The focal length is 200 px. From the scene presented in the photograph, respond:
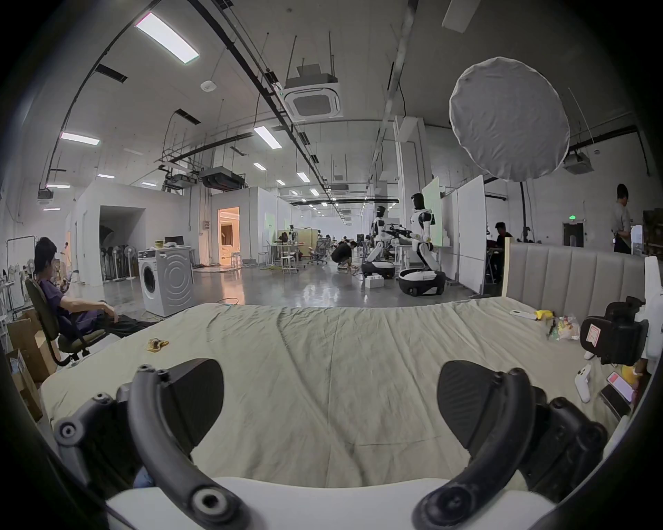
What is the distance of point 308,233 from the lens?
700.5 cm

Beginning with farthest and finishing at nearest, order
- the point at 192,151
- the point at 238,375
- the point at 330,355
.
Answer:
the point at 192,151
the point at 330,355
the point at 238,375

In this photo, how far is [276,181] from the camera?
7.435 m

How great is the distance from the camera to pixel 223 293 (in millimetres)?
3369

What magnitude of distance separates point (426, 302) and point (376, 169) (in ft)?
20.199

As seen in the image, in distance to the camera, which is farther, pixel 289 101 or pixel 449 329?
pixel 289 101

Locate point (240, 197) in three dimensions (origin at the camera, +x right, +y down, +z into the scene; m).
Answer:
(-3.456, -2.594, 6.642)

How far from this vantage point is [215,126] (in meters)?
4.405

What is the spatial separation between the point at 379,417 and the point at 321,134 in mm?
7546

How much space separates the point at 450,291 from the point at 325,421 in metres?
3.170

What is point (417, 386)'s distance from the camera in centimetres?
39.7

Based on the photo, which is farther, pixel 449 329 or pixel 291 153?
pixel 291 153

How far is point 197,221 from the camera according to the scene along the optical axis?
6105mm

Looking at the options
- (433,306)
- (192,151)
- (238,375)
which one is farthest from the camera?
(192,151)

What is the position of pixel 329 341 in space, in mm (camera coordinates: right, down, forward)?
(-7, 268, 665)

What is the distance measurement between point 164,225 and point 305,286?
19.541 feet

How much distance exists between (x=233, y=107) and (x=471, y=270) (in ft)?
22.065

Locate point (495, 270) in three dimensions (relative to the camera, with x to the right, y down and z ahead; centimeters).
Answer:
(351.9, 9.2, 326.8)

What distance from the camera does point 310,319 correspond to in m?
0.873

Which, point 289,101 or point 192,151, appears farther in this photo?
point 192,151

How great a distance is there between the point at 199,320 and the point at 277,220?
7.203 metres

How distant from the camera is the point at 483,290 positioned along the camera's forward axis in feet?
7.390

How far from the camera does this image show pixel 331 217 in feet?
24.431
